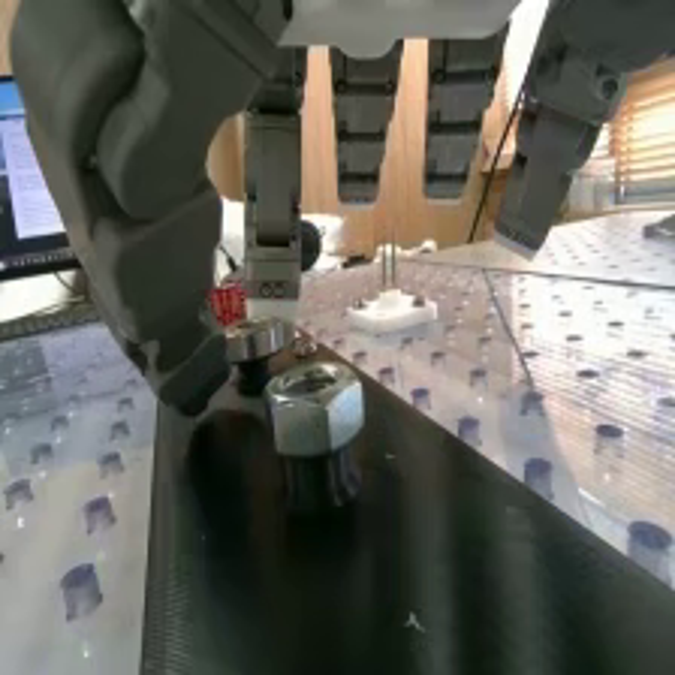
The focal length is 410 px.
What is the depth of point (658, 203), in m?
2.223
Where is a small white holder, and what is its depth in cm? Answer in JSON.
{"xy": [396, 311], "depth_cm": 21.8}
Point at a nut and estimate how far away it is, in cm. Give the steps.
Location: (314, 408)
Opposite edges: (273, 418), (362, 399)
Apparent span = √((362 − 273)² + (418 − 399)²) = 91 px
Real span ≈ 1.8 cm
Distance from the camera = focal length × real span ÷ apparent span = 410 × 1.8 ÷ 91 = 8.1 cm
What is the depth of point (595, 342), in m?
0.162
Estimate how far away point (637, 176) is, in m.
2.302
